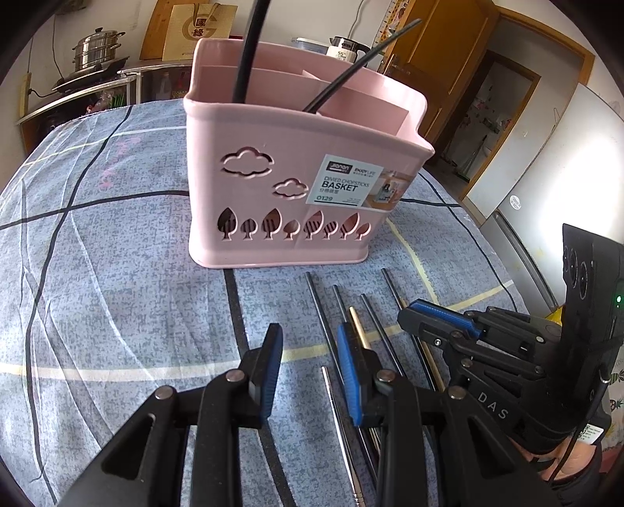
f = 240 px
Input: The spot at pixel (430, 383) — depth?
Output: approximately 0.145 meters
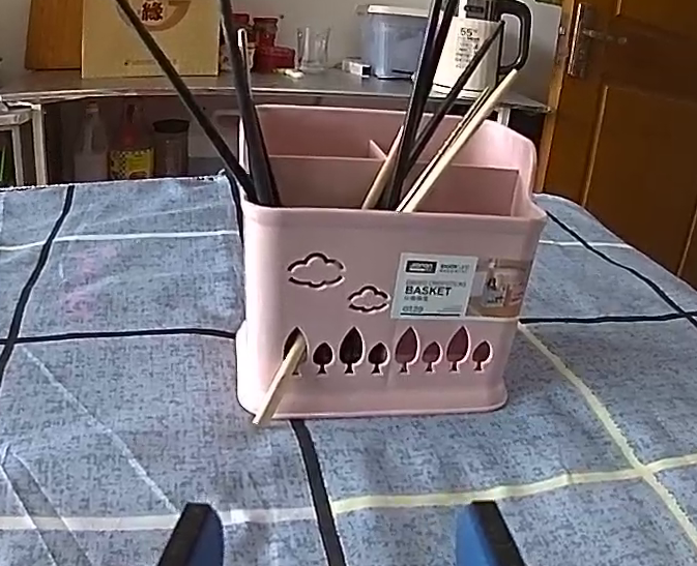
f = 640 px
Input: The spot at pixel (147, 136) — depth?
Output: approximately 1.507 meters
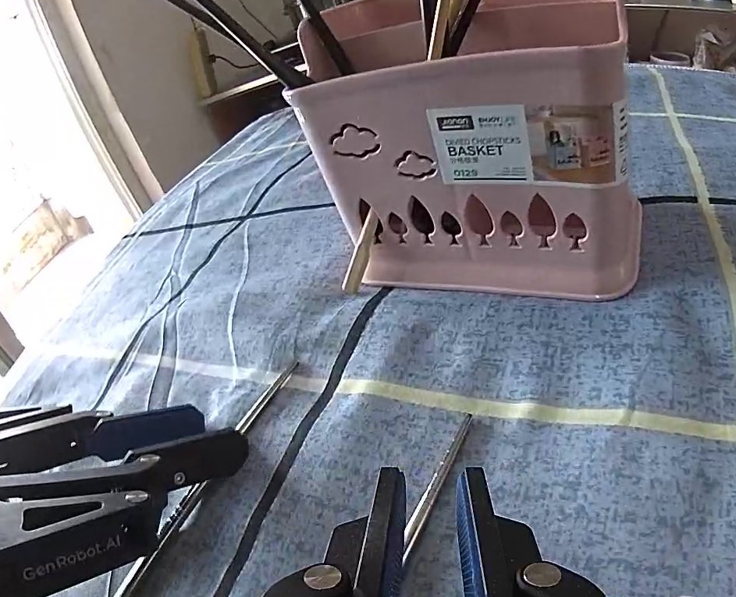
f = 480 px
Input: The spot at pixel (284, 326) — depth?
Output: approximately 0.243 meters
